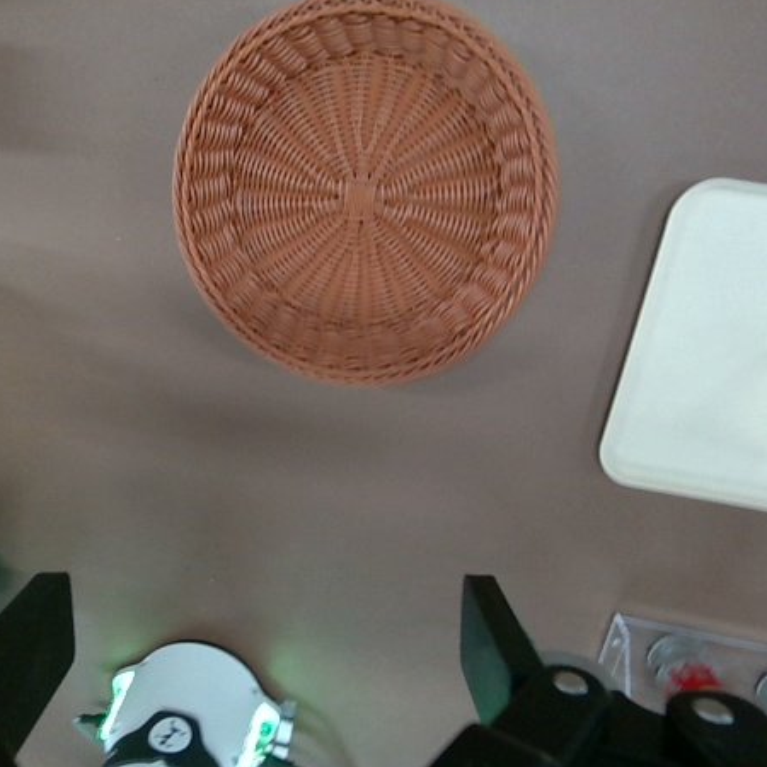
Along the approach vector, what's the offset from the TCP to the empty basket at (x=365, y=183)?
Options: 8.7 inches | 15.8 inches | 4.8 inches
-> 15.8 inches
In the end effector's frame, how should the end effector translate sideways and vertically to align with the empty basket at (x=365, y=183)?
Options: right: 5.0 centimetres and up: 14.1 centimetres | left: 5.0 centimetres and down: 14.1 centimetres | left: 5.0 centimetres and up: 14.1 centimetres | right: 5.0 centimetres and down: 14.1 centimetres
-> right: 5.0 centimetres and up: 14.1 centimetres
